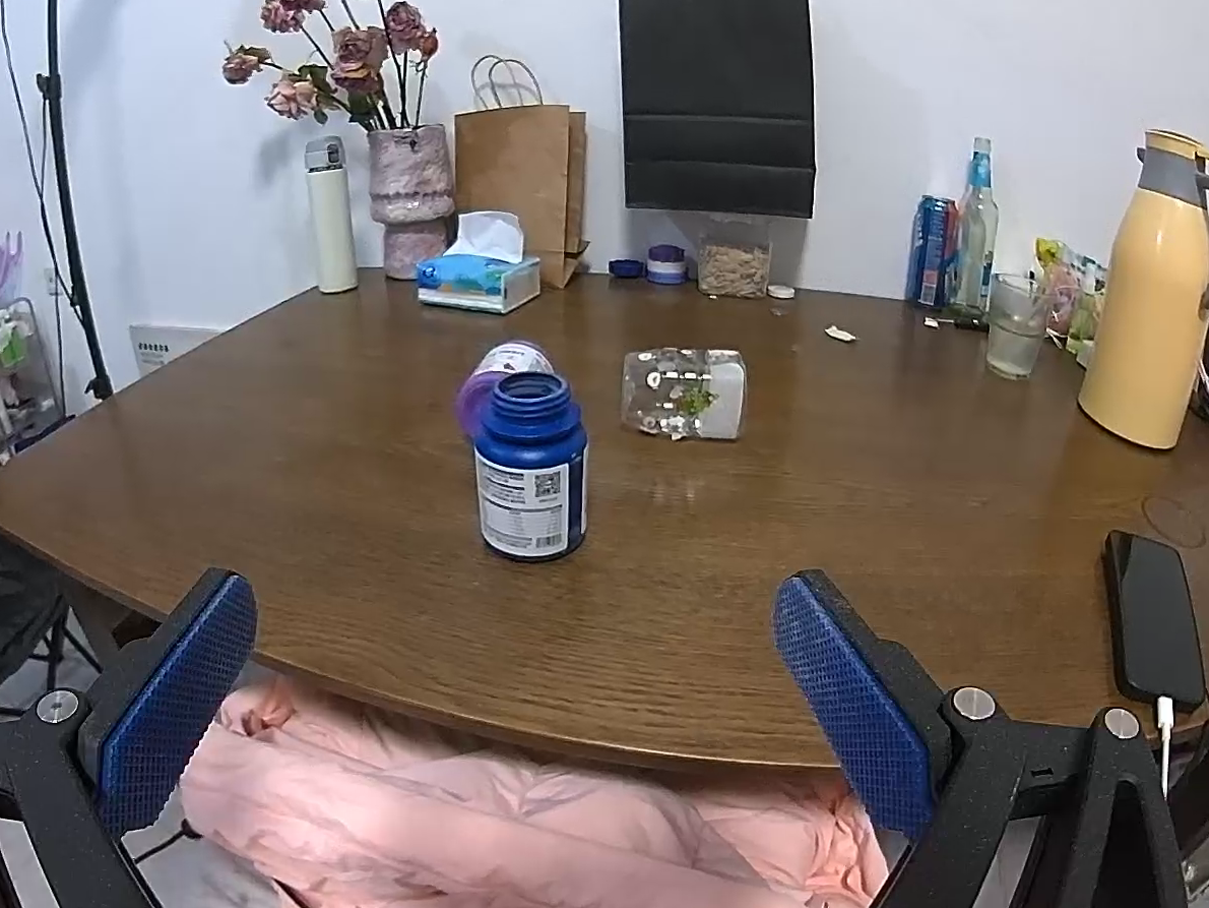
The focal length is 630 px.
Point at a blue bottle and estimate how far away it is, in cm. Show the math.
Pixel: (533, 438)
Endpoints: (530, 372), (530, 559)
Span in pixels = 559 − 372 = 187 px
Real span ≈ 10.4 cm
Depth = focal length × real span / span in pixels = 630 × 10.4 / 187 = 35.0 cm
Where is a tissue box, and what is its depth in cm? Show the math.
Pixel: (454, 279)
Endpoints: (416, 282), (539, 285)
Span in pixels = √((539 − 416)² + (285 − 282)²) = 123 px
Real span ≈ 16.0 cm
Depth = focal length × real span / span in pixels = 630 × 16.0 / 123 = 82.0 cm
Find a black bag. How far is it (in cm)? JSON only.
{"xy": [714, 49], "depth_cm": 66.9}
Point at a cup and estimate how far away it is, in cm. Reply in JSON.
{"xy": [1019, 301], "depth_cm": 51.3}
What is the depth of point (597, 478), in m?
0.425
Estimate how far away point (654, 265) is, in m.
0.887
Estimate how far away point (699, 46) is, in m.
0.676
